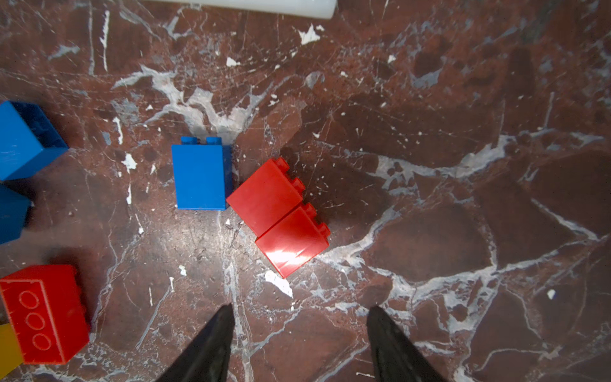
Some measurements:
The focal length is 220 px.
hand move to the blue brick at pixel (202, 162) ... Left 6.0 centimetres, up 4.4 centimetres and forward 6.2 centimetres.
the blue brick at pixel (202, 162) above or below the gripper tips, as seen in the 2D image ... Above.
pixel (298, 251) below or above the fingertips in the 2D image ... Above.
